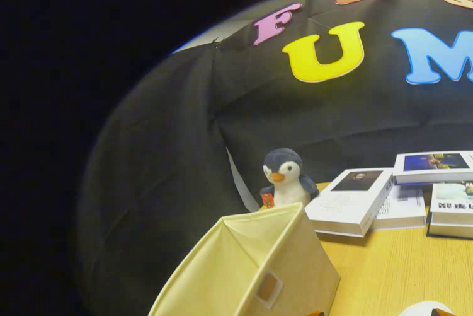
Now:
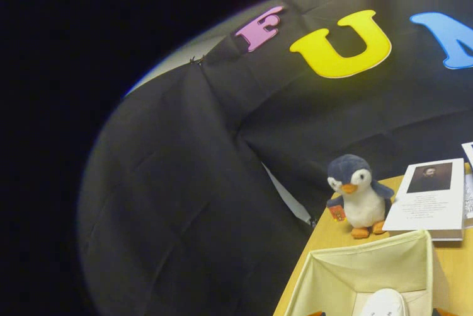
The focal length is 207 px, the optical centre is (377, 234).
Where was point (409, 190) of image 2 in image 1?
[333, 189]
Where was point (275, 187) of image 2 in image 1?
[232, 173]
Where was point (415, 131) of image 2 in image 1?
[363, 140]
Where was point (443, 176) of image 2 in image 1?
[368, 181]
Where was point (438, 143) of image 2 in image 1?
[380, 155]
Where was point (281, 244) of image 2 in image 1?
hidden
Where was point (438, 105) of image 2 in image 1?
[390, 118]
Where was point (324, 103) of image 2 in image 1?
[291, 103]
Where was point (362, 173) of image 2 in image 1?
[290, 165]
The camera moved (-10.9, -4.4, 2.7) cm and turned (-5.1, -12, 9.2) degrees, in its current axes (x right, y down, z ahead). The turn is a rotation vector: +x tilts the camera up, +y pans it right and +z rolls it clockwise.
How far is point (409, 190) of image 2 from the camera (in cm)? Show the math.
Match in image 1: (333, 189)
Lens distortion: too large to triangulate
Estimated depth ≈ 49.6 cm
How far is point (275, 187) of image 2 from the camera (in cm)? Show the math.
Match in image 1: (232, 173)
Lens distortion: too large to triangulate
Estimated depth ≈ 94.8 cm
